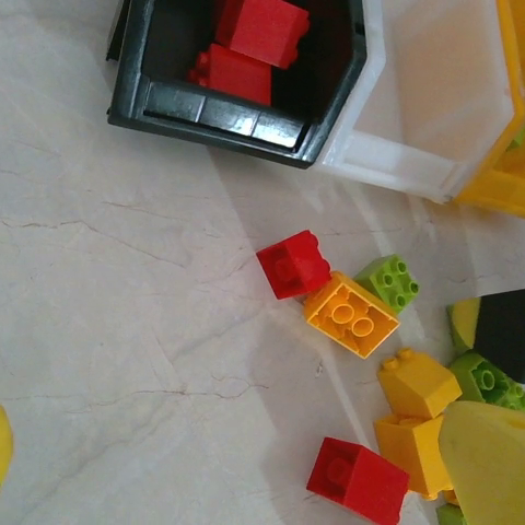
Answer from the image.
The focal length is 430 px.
**Question:** Which way should the gripper move sideways to back away from the red lego at column 352, row 476, right or left, from the camera's view?
**Answer:** left

**Question:** If pixel rows were numbered from the bottom of the photo upward, which of the red lego at column 352, row 476 or the yellow lego at column 342, row 311 would sit on a higher-numbered row?
**Answer:** the yellow lego

